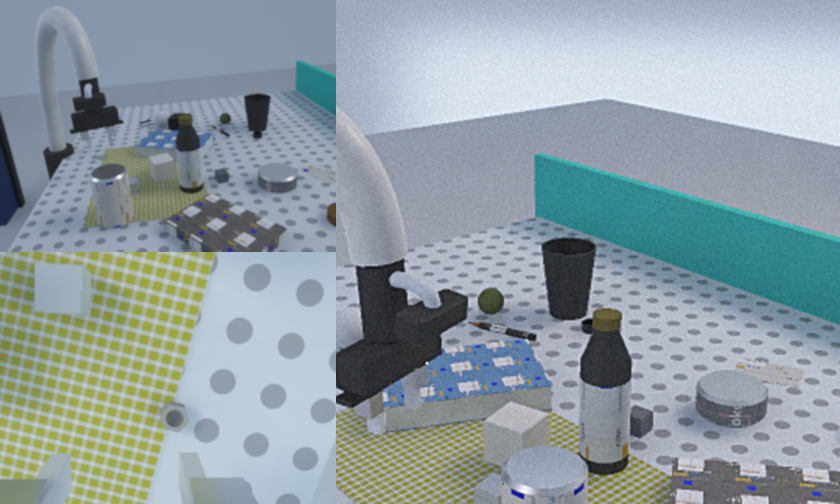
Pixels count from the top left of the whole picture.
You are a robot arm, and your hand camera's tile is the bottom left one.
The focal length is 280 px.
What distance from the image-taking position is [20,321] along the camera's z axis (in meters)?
0.20

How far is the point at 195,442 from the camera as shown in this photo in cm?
22.7

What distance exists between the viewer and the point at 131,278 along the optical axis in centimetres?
19.9

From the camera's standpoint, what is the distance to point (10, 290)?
19.4cm

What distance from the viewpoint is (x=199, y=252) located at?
0.20 metres

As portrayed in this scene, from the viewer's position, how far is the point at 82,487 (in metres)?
0.23

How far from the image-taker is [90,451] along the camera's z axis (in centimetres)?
22.0

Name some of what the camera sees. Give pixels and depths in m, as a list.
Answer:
- cube (62, 288): 0.168 m
- nut (177, 424): 0.215 m

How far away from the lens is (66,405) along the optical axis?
0.697ft
